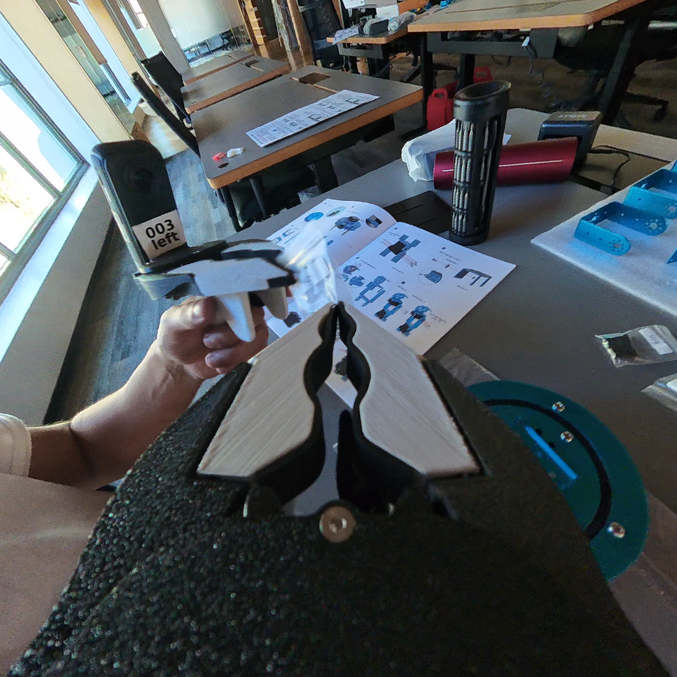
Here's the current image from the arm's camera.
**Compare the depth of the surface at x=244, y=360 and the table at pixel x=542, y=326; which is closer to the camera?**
Of the surface at x=244, y=360 and the table at pixel x=542, y=326, the camera is closer to the surface at x=244, y=360.

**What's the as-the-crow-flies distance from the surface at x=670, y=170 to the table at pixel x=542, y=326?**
As the crow flies, the surface at x=670, y=170 to the table at pixel x=542, y=326 is 29.9 cm.

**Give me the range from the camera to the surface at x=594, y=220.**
Measured from the camera, the surface at x=594, y=220 is 38.0 cm away.

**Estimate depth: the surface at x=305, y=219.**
In this image, the depth of the surface at x=305, y=219 is roughly 59.7 cm.

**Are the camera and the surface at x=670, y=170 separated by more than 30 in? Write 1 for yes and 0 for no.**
0

